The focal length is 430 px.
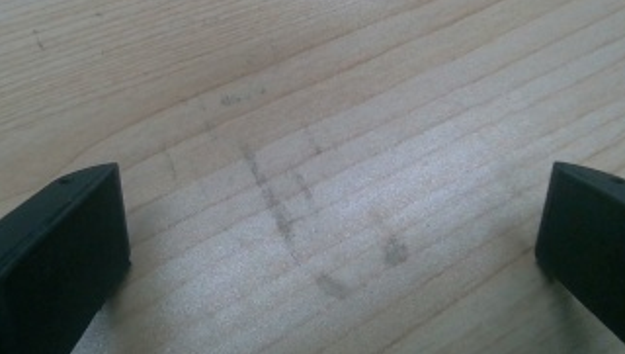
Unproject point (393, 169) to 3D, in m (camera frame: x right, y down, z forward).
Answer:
(0.021, -0.002, 0.113)

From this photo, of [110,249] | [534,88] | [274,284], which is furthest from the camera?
[534,88]

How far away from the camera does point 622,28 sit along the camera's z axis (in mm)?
133

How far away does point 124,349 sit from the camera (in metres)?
0.09

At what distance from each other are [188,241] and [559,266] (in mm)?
81

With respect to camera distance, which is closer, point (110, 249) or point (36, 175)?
point (110, 249)

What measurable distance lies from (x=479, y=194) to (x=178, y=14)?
10.3 centimetres

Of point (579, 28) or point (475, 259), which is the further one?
point (579, 28)

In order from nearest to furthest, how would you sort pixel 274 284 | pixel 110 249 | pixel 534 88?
pixel 110 249 → pixel 274 284 → pixel 534 88

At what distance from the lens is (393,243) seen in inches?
4.16

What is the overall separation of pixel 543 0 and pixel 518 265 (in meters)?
0.09

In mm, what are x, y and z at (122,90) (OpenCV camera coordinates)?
(-55, -25, 118)

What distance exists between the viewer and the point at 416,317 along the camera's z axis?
100mm

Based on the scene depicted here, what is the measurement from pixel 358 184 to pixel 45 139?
3.38 inches

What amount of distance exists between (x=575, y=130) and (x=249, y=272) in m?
0.10

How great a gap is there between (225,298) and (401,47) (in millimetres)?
87

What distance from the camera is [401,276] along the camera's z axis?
10.3 cm

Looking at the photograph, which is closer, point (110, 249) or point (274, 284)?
point (110, 249)

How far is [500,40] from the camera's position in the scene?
13.0 cm

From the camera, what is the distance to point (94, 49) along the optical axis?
0.401ft

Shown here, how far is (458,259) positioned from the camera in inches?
4.14

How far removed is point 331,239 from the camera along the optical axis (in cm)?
10.5

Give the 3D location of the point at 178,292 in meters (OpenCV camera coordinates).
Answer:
(-0.032, 0.027, 0.099)
